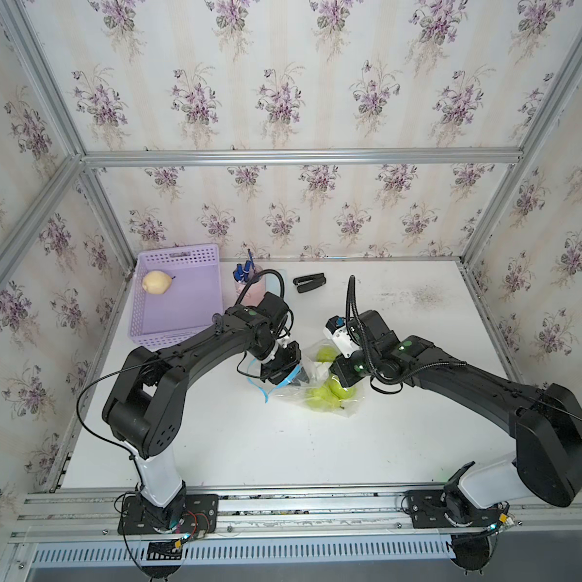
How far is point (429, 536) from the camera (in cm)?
72.8
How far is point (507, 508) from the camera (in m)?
0.716
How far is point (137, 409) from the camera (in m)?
0.486
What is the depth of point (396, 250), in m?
1.257
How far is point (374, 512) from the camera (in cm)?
76.6
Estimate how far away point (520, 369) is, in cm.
102.6
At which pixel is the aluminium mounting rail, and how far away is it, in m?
(316, 528), 0.737 m
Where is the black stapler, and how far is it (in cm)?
(310, 282), 113.7 cm
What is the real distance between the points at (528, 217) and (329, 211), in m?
0.564
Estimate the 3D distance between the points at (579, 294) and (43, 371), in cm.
127.2
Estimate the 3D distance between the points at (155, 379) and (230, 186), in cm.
69.8
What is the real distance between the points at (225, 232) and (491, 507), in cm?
98.8
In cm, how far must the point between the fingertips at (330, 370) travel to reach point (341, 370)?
10.9
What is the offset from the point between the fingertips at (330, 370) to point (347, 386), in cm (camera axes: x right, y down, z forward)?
2.3, 0.9, -11.0
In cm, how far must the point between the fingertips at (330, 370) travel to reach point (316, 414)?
11.4
